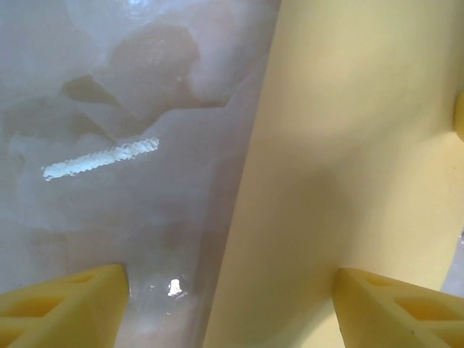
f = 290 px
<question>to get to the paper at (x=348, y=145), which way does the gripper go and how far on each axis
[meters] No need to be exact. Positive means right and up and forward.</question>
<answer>[+0.04, +0.04, +0.02]</answer>
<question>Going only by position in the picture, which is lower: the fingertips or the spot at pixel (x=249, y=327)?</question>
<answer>the spot at pixel (x=249, y=327)</answer>
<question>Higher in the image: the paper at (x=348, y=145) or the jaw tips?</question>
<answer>the paper at (x=348, y=145)</answer>
